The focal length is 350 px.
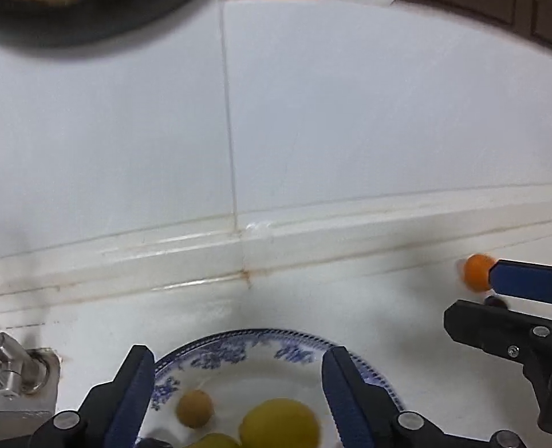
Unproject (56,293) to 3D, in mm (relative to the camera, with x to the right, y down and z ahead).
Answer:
(-215, 65, 294)

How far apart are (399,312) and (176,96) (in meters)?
0.27

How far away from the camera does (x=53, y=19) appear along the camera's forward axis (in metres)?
0.15

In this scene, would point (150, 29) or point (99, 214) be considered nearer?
point (150, 29)

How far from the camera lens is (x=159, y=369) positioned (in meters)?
0.24

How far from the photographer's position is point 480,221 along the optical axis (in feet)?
1.29

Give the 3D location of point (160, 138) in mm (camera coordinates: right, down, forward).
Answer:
(-87, -67, 255)

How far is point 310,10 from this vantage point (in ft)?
0.73

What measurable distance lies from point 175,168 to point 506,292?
0.25 m

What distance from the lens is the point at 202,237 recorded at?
31.6 cm

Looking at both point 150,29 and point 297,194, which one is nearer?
point 150,29

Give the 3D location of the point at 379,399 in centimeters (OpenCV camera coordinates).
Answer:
(3.0, 4.7, 8.5)

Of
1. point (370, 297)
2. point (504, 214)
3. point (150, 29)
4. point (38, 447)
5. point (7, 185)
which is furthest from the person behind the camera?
point (504, 214)

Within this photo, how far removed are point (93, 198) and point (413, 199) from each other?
31.5 cm

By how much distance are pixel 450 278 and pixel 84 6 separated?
39.8 centimetres

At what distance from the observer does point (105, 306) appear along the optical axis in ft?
0.99

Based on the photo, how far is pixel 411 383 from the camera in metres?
0.25

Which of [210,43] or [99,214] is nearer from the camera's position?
[210,43]

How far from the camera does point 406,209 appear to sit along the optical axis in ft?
1.19

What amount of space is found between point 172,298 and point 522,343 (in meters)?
0.29

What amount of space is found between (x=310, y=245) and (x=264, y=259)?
0.05 meters

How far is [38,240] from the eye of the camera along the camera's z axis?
272 mm

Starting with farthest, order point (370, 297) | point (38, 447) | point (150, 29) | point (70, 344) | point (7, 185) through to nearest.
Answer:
point (370, 297) → point (70, 344) → point (7, 185) → point (150, 29) → point (38, 447)
